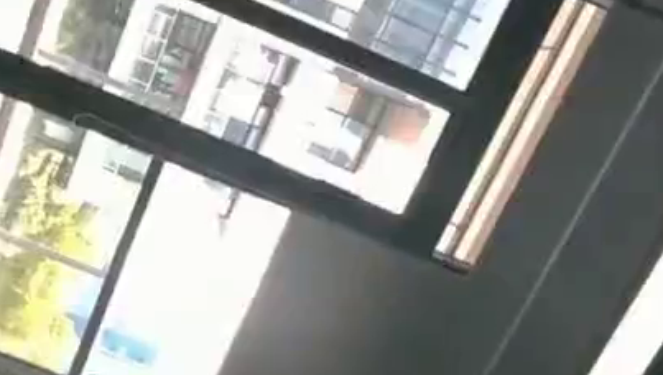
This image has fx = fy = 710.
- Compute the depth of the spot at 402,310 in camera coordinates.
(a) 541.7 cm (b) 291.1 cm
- (b)
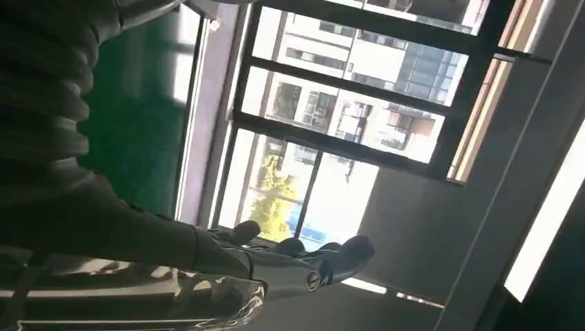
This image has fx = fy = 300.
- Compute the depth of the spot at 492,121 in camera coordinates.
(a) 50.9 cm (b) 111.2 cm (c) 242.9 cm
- (c)
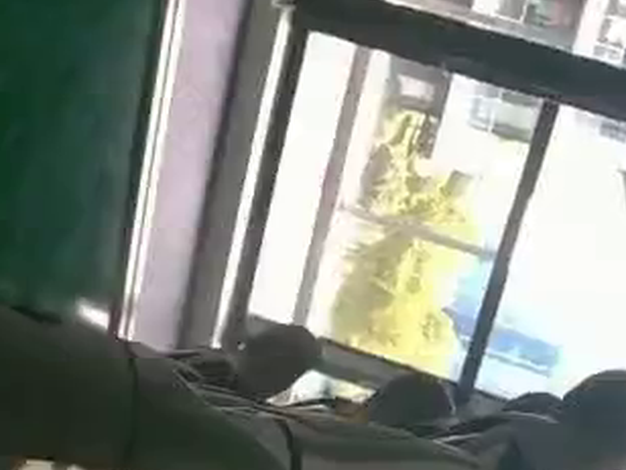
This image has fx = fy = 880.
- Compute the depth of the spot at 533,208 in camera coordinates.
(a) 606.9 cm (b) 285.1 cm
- (b)
